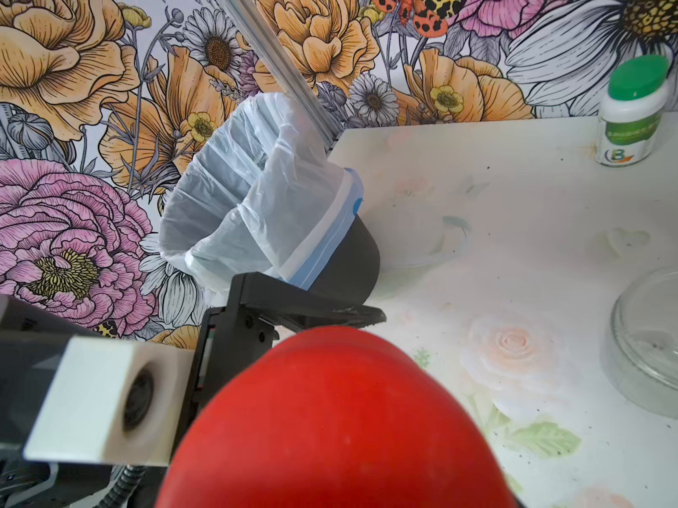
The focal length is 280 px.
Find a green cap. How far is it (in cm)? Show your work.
Location: (638, 78)
Endpoints: (632, 59), (644, 96)
Size in the image = √((644 - 632)² + (96 - 59)²) = 39 px
Physical size ≈ 4.0 cm
Distance = focal length · physical size / size in the image = 280 · 4.0 / 39 = 28.7 cm
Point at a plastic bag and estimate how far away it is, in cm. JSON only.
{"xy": [262, 205], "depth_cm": 26.5}
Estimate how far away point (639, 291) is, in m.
0.201
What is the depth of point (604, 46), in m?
0.333
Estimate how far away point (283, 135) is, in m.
0.278
